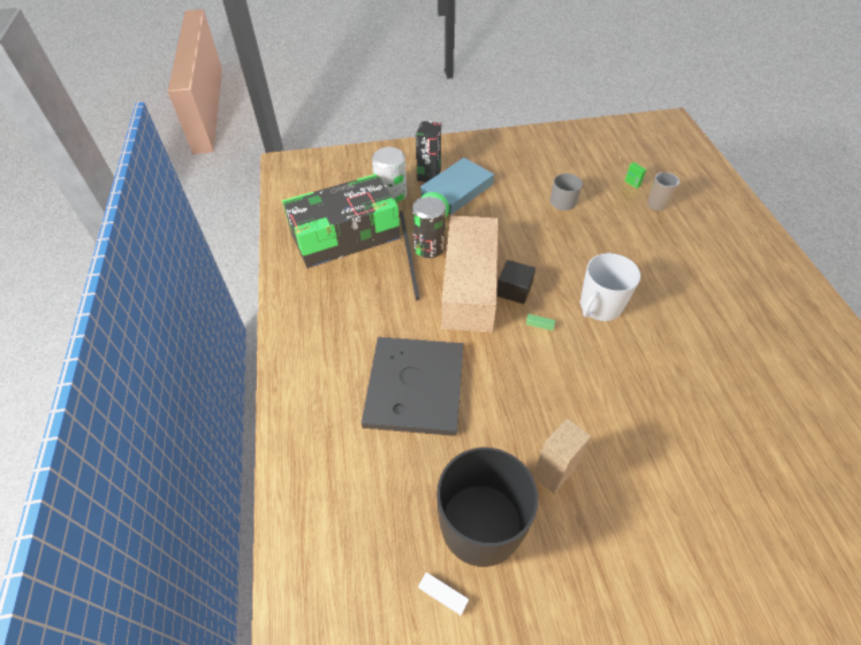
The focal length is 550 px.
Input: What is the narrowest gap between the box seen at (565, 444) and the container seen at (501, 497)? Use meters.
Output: Approximately 0.047 m.
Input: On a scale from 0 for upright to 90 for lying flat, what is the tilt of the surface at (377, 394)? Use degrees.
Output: Approximately 90°.
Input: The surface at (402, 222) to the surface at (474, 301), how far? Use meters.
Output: Approximately 0.337 m.
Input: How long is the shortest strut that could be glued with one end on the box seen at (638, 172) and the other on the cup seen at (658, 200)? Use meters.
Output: Approximately 0.041 m.
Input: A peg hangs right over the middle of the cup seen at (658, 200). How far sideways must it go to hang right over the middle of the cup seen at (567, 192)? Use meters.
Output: Approximately 0.219 m.
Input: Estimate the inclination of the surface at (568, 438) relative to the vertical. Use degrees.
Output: Approximately 90°.
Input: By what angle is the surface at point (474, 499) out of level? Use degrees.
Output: Approximately 0°.
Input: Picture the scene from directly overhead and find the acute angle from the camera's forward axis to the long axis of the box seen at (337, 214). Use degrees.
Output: Approximately 66°.
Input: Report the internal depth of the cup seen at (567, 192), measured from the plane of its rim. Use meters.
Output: Approximately 0.050 m.
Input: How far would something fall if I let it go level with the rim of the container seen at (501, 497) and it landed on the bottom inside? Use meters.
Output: Approximately 0.122 m.
